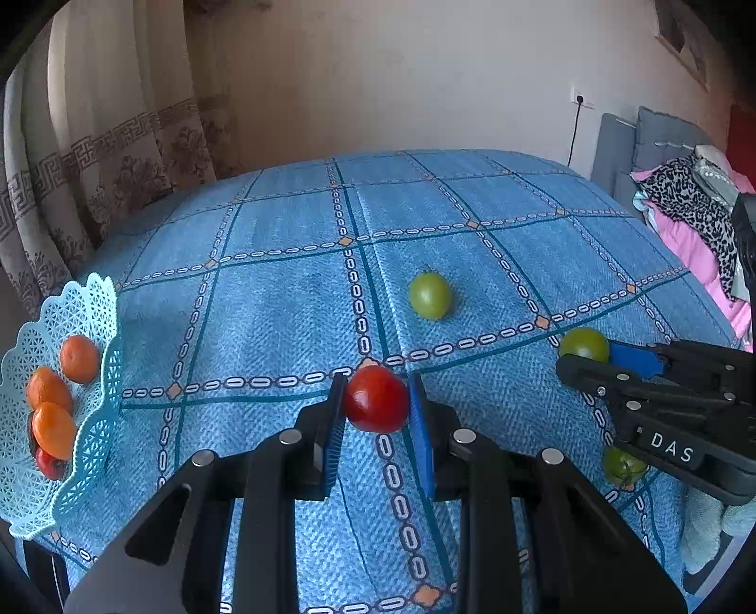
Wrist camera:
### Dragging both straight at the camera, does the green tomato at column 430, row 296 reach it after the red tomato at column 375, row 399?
yes

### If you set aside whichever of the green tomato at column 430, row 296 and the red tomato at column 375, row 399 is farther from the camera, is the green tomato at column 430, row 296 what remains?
no

